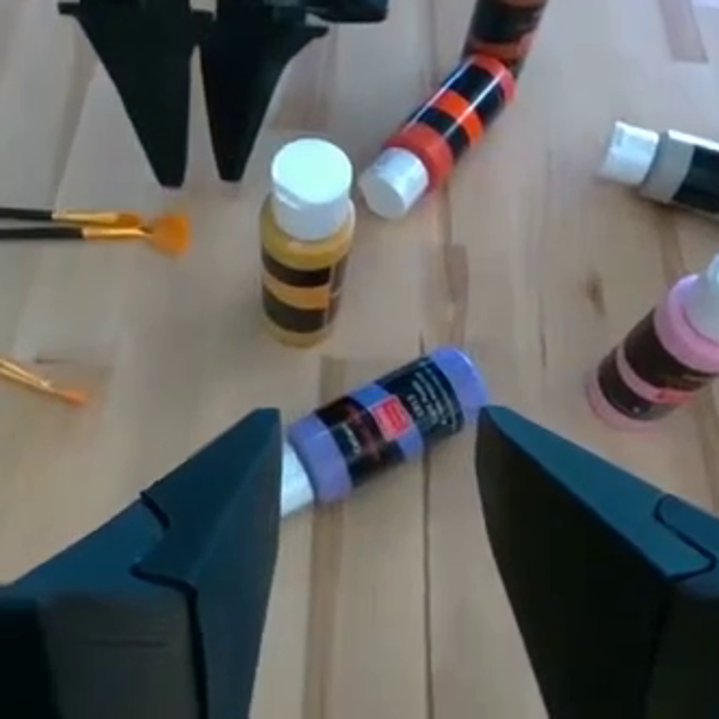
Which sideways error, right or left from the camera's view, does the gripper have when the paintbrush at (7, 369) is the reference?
right
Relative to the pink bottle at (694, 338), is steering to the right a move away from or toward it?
toward
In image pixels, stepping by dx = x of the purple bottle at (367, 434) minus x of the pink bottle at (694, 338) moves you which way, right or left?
left
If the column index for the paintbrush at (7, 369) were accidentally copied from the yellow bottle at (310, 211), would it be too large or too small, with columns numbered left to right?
too large
